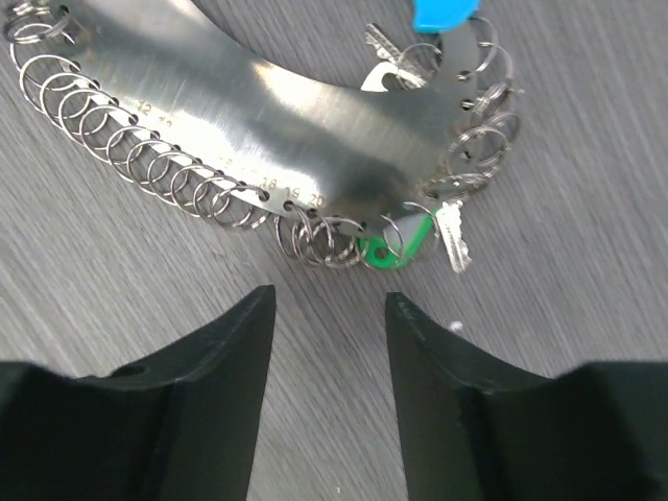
**Suppose the blue segment and a cup placed at the exact middle of the image trade positions. Which way does the cup travel, left or right?**
Right.

**Which side edge of the image is the blue segment close to, left or right?**
Right.

